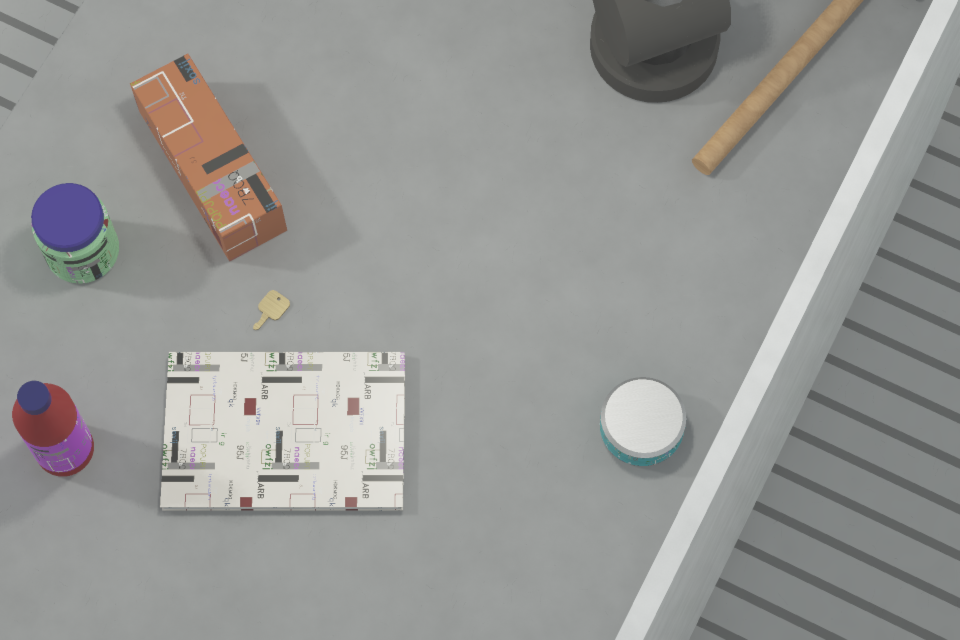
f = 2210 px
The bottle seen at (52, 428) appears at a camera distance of 2.10 meters.
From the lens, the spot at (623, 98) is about 2.36 meters away.
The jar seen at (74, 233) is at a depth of 2.21 meters.
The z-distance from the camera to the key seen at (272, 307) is 2.28 meters.
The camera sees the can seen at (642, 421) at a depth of 2.19 meters.
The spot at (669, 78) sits 2.33 meters from the camera.
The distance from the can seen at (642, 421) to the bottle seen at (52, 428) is 0.58 meters.
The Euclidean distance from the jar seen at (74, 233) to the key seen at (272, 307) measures 0.22 meters.
